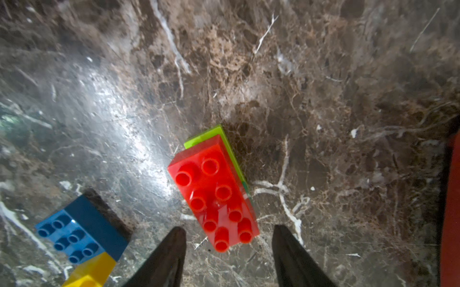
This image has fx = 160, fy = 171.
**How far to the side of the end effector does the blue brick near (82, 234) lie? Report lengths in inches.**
left 4.9 inches

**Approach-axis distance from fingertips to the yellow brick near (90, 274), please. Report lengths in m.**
0.007 meters

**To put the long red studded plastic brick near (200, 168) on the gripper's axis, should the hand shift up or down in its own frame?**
up

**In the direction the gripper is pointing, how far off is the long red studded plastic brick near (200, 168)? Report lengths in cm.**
1.0 centimeters

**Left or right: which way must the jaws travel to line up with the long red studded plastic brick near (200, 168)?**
left

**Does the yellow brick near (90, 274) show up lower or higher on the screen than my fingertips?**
lower

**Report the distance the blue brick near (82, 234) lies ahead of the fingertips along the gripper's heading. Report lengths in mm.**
26 millimeters

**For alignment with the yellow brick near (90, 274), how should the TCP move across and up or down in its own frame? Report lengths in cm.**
left 11.1 centimeters and down 5.6 centimeters

